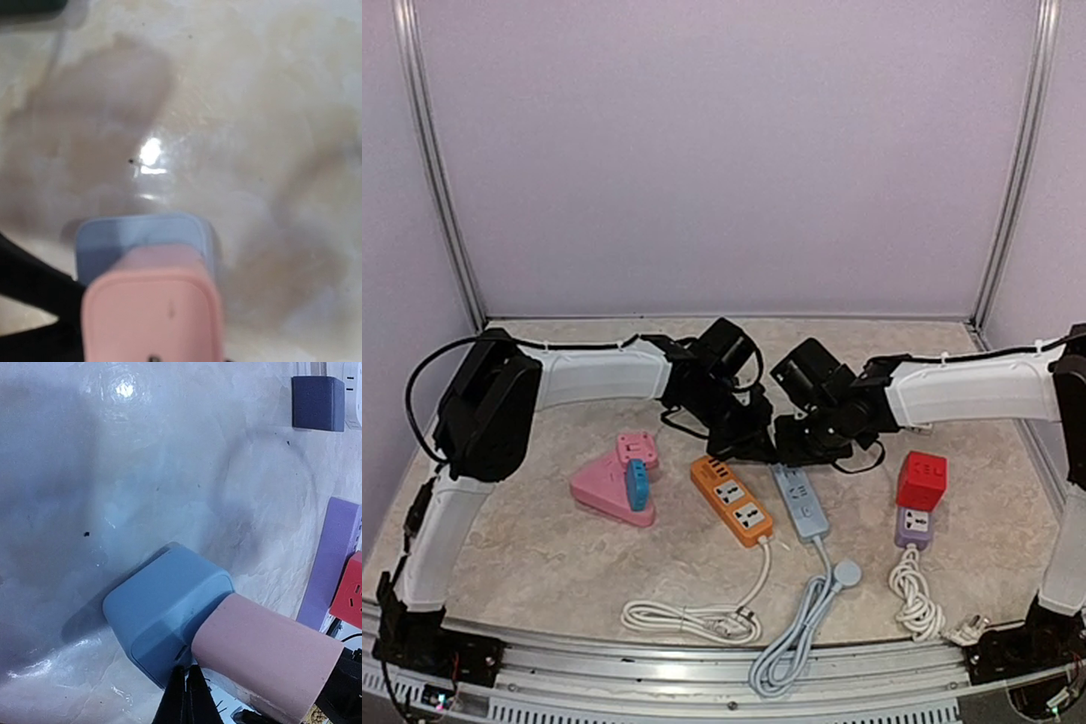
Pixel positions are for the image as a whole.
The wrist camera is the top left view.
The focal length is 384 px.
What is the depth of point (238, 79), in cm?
14.7
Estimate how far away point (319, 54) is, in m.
0.143
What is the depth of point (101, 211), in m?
0.151
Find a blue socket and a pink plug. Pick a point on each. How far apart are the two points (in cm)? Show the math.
Blue socket: at (140, 238), depth ≈ 11.7 cm
Pink plug: at (152, 317), depth ≈ 7.2 cm
Difference in the image plane ≈ 1.0 cm
Depth difference = 11.7 - 7.2 = 4.5 cm
Distance = √(difference in the image plane² + depth difference²) = √(1.0² + 4.5²) = 4.6 cm
